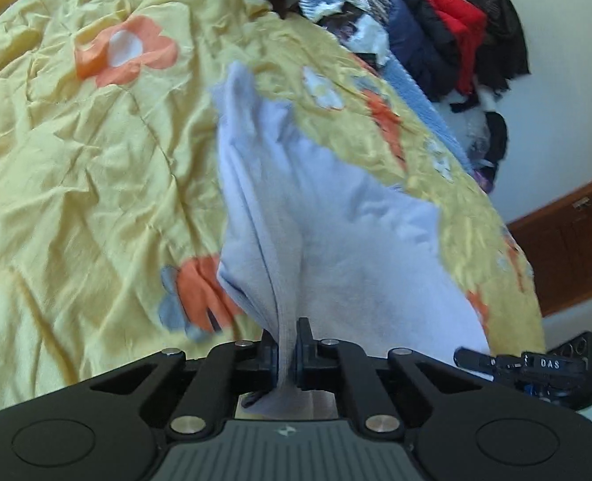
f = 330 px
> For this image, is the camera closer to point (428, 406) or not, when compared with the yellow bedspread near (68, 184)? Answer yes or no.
Yes
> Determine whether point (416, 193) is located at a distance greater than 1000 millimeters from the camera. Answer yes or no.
No
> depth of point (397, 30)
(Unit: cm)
113.6 centimeters
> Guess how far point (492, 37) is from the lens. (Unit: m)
1.176 meters
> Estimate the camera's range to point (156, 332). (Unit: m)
0.160 meters
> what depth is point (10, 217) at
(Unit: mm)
118 millimeters
